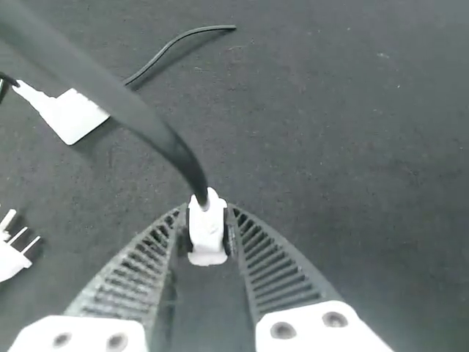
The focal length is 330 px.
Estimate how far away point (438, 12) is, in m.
0.292
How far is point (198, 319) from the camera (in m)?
0.196
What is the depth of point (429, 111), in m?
0.250
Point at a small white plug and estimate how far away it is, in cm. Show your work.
Pixel: (206, 223)
Endpoints: (188, 226), (223, 226)
Apparent size = 223 − 188 = 35 px
Actual size ≈ 1.3 cm
Distance from the camera = focal length × actual size / apparent size = 330 × 1.3 / 35 = 12.3 cm
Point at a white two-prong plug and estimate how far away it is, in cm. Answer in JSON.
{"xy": [13, 260], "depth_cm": 20.3}
